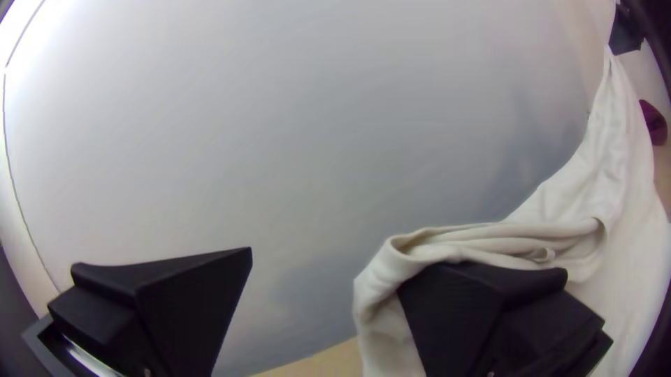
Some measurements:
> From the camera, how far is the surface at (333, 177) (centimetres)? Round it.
35
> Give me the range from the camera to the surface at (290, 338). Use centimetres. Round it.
39
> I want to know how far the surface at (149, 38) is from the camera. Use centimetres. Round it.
26
